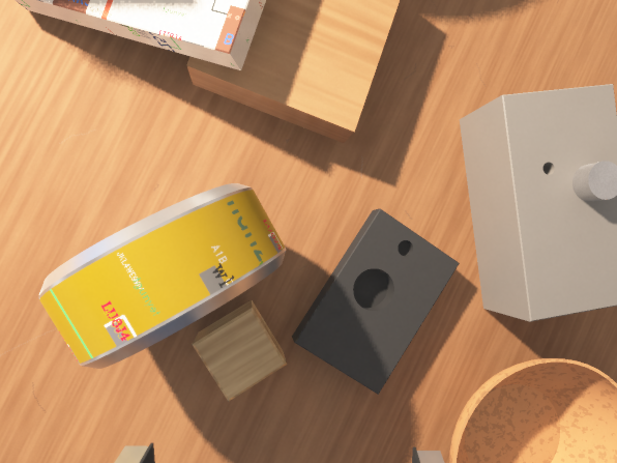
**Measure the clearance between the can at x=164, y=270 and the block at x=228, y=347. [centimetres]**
roughly 1.2 cm

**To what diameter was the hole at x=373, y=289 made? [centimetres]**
roughly 2.0 cm

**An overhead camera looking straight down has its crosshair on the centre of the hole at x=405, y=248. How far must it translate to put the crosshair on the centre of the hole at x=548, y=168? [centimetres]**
roughly 6.6 cm

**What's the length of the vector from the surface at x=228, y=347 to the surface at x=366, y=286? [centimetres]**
roughly 7.4 cm

